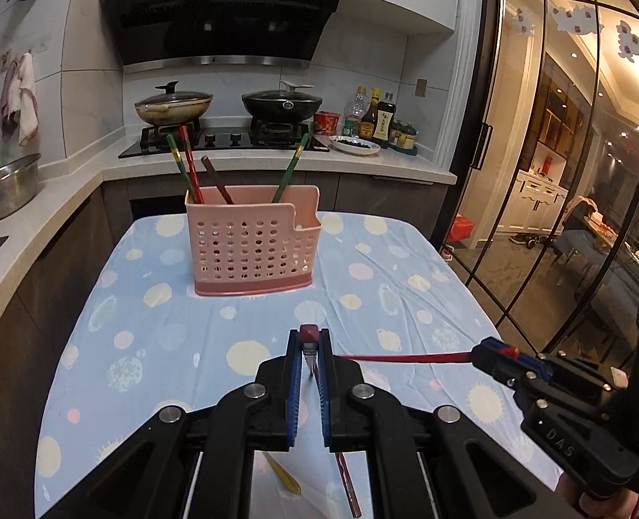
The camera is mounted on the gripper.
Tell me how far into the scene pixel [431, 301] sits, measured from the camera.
45.5cm
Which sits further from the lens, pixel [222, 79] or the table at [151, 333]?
pixel [222, 79]
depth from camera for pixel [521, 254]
255.6cm
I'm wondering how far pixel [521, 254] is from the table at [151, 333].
339.9cm
